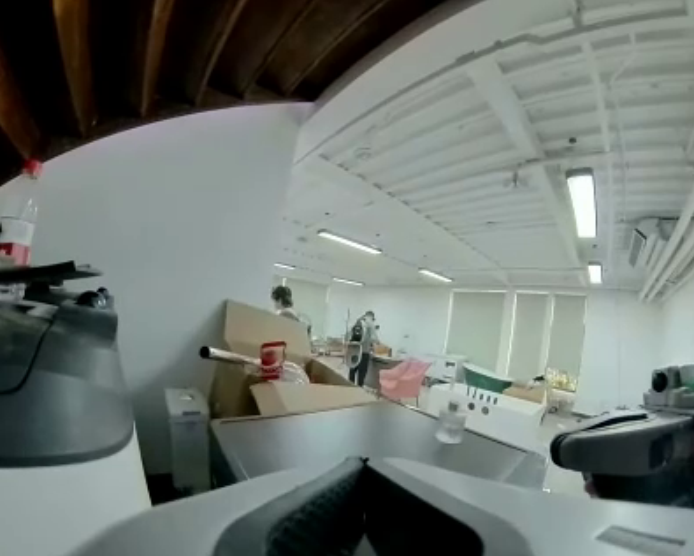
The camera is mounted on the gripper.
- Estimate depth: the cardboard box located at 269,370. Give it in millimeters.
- ~910 mm
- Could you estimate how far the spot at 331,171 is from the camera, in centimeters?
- ~269.9 cm
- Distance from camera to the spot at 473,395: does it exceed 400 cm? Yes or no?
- no
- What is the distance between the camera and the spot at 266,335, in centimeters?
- ~146.9 cm
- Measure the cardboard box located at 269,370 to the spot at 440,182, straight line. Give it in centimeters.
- ~258.4 cm
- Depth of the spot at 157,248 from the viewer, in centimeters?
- ~121.6 cm
